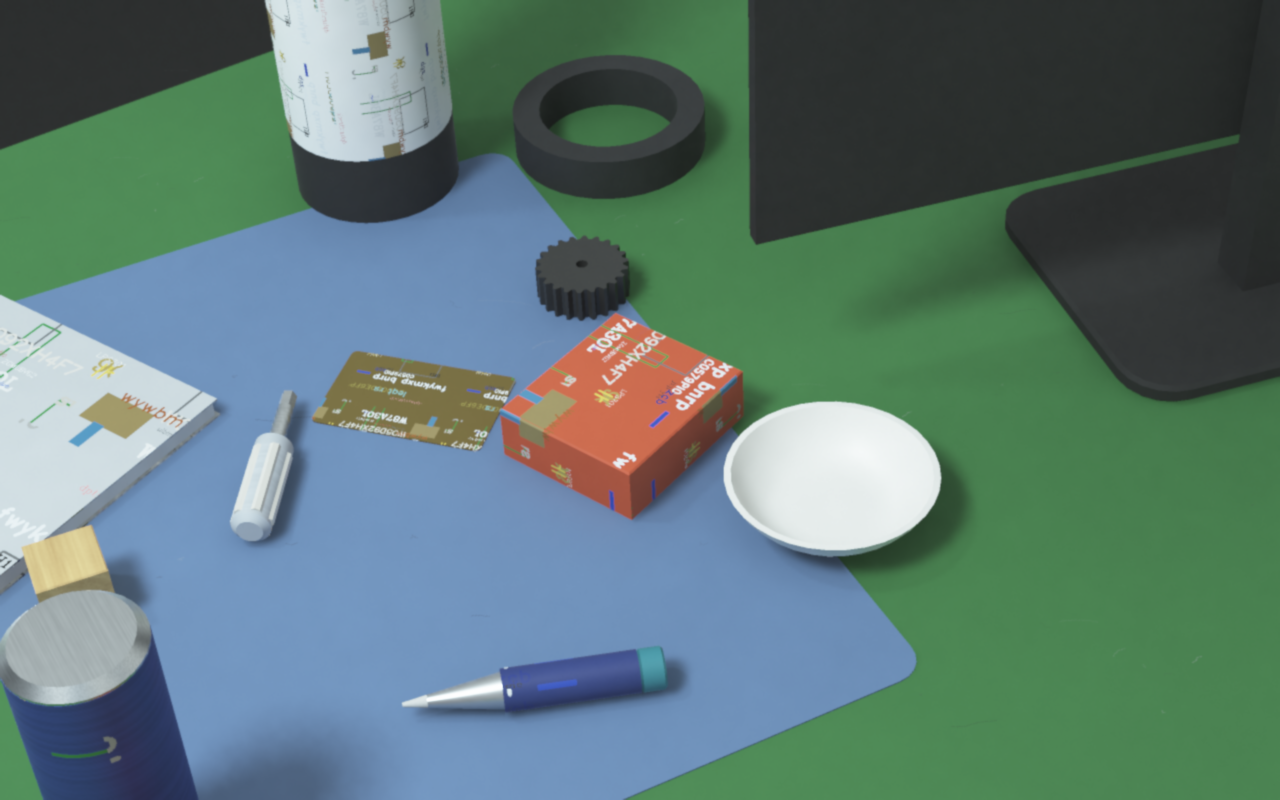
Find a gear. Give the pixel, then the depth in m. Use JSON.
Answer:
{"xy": [582, 278], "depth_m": 1.070}

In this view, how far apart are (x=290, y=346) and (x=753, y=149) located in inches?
10.59

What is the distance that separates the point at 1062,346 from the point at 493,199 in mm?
315

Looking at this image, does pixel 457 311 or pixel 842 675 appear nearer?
pixel 842 675

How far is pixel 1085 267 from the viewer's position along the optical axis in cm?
107.5

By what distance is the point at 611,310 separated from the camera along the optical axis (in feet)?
3.54

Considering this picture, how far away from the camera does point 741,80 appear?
123.3 cm

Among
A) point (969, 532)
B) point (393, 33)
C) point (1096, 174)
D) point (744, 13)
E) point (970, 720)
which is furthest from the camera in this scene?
point (744, 13)

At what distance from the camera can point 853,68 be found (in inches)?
36.58

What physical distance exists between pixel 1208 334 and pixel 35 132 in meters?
2.07

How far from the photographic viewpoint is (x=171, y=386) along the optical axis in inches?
40.62

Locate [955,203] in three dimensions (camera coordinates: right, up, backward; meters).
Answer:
(0.167, 0.104, -1.136)

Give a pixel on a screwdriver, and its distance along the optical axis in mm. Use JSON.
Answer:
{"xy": [265, 477], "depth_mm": 968}

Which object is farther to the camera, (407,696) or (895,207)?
(895,207)

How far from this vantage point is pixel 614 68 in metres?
1.20

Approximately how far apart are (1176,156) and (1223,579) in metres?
0.32

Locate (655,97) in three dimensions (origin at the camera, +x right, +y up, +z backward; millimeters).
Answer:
(9, 170, -1204)

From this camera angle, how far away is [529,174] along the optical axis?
117.0 centimetres

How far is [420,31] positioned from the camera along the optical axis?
1086mm
